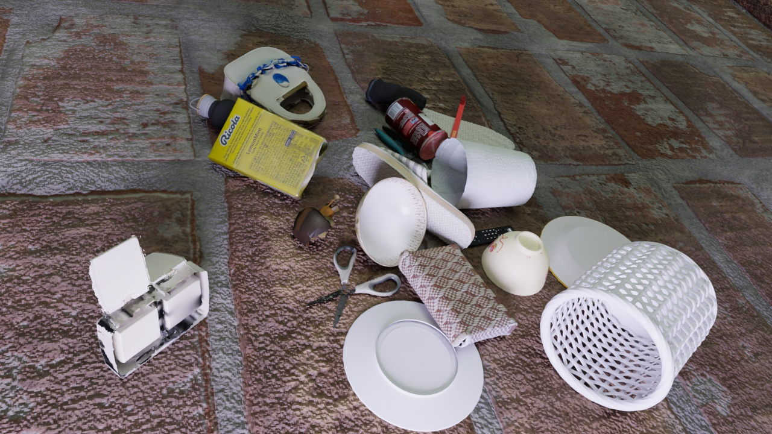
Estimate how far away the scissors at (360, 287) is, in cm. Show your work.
Edges: (349, 245), (309, 306)
Real size across the view ≈ 11.3 cm
Size in the image = √((349 - 309)² + (306 - 245)²) = 73 px
Focal length ≈ 550 px
Distance from the camera = focal length × real size / size in the image = 550 × 11.3 / 73 = 85.1 cm
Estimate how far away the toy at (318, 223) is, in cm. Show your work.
Edges: (292, 231), (339, 209)
Real size across the view ≈ 8.6 cm
Size in the image = √((339 - 292)² + (231 - 209)²) = 52 px
Distance from the camera = focal length × real size / size in the image = 550 × 8.6 / 52 = 91.0 cm
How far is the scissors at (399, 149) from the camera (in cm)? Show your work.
Edges: (378, 127), (428, 170)
Real size across the view ≈ 13.4 cm
Size in the image = √((428 - 378)² + (170 - 127)²) = 66 px
Distance from the camera = focal length × real size / size in the image = 550 × 13.4 / 66 = 111.7 cm
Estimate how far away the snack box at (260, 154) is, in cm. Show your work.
Edges: (222, 126), (315, 169)
Real size across the view ≈ 17.9 cm
Size in the image = √((315 - 222)² + (169 - 126)²) = 102 px
Distance from the camera = focal length × real size / size in the image = 550 × 17.9 / 102 = 96.5 cm
